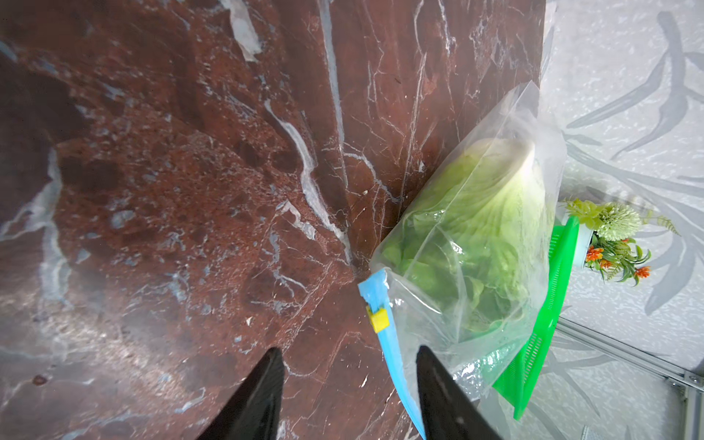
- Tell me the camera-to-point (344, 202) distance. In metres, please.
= 0.187
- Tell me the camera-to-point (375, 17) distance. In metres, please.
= 0.170
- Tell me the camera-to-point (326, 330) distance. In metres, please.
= 0.206
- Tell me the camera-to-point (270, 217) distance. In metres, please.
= 0.150
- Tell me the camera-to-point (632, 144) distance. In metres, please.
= 0.431
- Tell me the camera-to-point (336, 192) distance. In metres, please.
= 0.180
